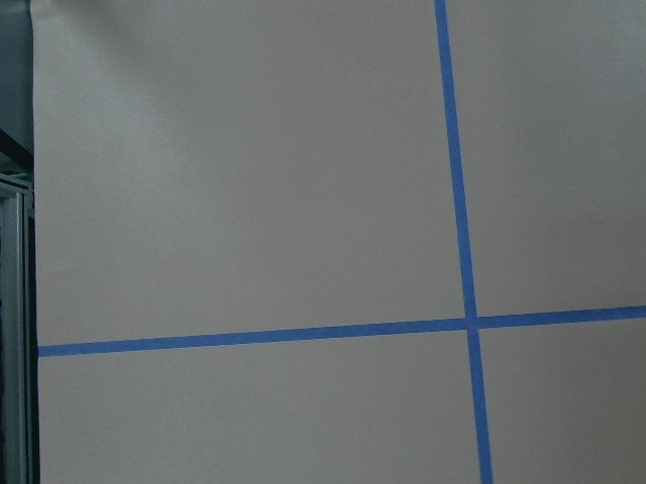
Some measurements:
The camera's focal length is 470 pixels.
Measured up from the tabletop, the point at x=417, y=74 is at 0 mm.
